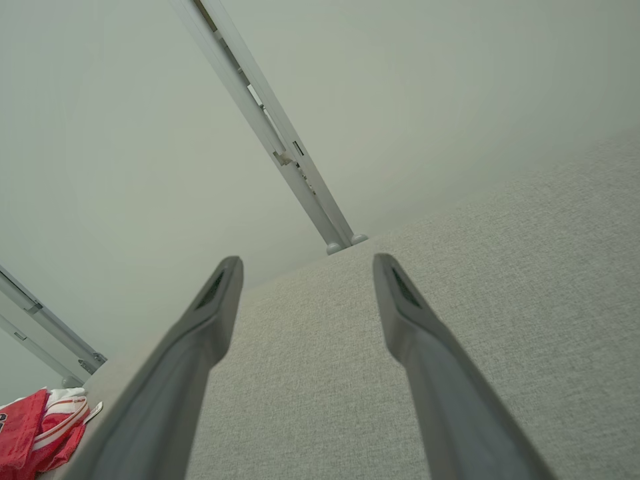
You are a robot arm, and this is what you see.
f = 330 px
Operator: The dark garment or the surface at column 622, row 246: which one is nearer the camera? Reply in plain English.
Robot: There isn't a dark garment in this view.
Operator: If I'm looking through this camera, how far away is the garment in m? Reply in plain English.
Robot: The depth of the garment is 0.381 m.
